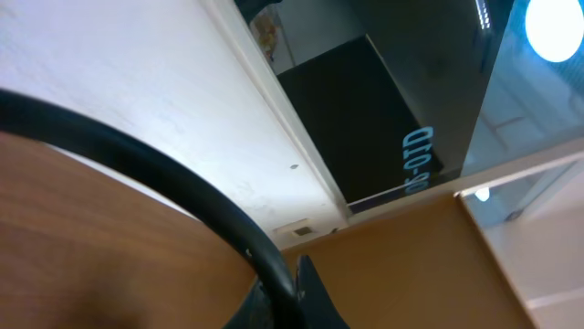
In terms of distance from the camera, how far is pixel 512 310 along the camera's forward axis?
898 mm

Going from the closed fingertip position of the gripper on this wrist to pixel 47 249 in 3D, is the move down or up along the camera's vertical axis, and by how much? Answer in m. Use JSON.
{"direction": "down", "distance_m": 0.093}

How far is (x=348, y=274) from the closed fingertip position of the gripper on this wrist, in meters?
1.084

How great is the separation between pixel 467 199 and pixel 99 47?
1.198 meters

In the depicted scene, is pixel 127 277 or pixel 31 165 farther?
pixel 127 277

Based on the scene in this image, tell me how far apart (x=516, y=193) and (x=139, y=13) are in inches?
55.73

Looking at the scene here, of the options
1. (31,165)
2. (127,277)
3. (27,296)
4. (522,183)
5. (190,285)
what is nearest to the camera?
(27,296)

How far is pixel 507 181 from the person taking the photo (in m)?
1.055

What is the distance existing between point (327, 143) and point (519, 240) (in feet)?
3.798

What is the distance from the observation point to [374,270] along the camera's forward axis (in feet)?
3.517

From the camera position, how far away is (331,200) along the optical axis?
0.937 metres

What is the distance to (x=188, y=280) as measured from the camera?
0.710 metres

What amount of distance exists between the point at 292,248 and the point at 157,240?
64.5 cm

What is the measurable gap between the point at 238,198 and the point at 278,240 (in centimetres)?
38.6

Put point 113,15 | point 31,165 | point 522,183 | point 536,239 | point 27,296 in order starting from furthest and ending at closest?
point 536,239 > point 522,183 > point 31,165 > point 27,296 > point 113,15

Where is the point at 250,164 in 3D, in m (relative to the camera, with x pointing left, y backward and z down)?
(0.097, -0.678, 0.000)

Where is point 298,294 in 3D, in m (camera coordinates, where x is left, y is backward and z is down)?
(-0.001, -0.067, 0.030)

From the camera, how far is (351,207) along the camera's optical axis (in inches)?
43.81

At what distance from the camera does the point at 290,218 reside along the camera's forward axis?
38.48 inches

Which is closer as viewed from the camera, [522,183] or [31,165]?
[31,165]

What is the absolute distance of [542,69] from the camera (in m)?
0.710

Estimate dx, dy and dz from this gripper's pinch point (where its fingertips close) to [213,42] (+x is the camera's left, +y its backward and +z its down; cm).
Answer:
(11.1, -32.0, -20.6)

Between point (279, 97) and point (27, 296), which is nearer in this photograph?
point (27, 296)

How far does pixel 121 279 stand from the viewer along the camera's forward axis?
53.7 centimetres

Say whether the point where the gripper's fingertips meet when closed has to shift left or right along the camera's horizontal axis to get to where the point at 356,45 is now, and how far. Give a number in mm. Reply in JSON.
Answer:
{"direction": "right", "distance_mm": 117}

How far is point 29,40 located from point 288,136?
1.386 feet

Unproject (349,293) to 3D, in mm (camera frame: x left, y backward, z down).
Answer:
(-201, -1059, 461)
